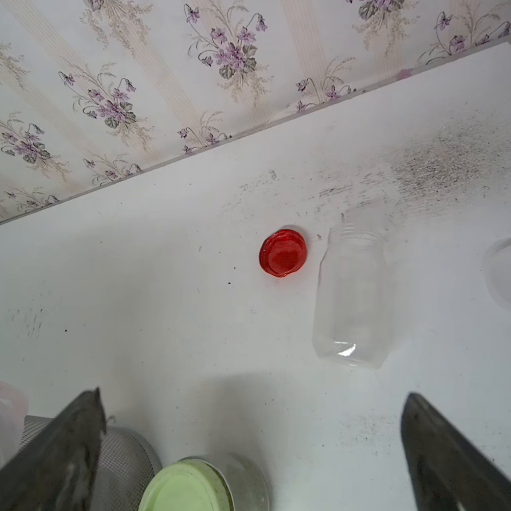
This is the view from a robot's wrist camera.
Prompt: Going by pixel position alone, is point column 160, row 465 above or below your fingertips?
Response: below

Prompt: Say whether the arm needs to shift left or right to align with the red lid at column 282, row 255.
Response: right

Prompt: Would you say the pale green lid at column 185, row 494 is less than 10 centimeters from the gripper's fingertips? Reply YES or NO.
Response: NO

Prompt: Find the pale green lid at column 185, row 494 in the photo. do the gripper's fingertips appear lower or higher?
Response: higher

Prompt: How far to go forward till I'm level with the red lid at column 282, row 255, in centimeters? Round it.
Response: 32 centimeters

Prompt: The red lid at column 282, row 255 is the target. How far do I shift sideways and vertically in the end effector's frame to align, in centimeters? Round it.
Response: 4 centimeters right; 15 centimeters down

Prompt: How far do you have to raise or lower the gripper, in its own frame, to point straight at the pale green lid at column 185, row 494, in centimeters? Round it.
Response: 22 centimeters down

